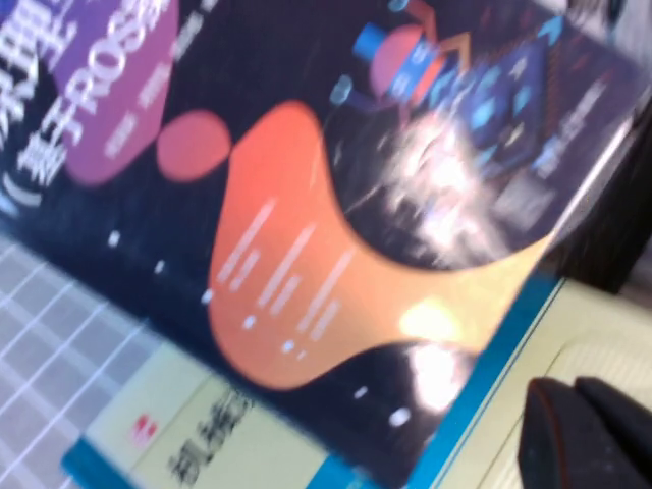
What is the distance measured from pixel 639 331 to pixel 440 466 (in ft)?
0.318

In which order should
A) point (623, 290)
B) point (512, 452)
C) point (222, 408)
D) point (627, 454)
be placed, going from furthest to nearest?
point (623, 290), point (222, 408), point (512, 452), point (627, 454)

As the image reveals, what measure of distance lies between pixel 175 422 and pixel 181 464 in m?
0.021

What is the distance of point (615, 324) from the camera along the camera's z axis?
254 millimetres

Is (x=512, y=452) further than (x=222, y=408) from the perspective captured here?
No

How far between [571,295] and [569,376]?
1.50 inches

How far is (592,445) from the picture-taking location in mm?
88

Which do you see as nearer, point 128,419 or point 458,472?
point 458,472

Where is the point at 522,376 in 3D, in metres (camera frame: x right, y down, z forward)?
(0.084, 0.051, 0.253)

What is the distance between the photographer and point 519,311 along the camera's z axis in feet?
0.885

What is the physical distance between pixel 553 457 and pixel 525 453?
0.077 feet

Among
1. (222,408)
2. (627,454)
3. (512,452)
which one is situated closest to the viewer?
(627,454)

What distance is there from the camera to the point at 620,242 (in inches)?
14.41

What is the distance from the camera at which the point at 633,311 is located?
0.258 m

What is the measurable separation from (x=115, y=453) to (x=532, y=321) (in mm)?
198

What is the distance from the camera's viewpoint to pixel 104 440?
0.959ft

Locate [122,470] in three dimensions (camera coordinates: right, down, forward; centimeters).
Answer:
(-8.8, 9.9, 28.0)

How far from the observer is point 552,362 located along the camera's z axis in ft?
0.830

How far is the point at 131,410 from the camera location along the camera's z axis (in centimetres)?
29.7

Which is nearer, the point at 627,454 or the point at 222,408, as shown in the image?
the point at 627,454

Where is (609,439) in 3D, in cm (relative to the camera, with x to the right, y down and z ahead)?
(4.2, 2.7, 9.0)

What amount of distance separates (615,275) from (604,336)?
0.453 feet

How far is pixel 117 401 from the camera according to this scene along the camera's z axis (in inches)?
11.95
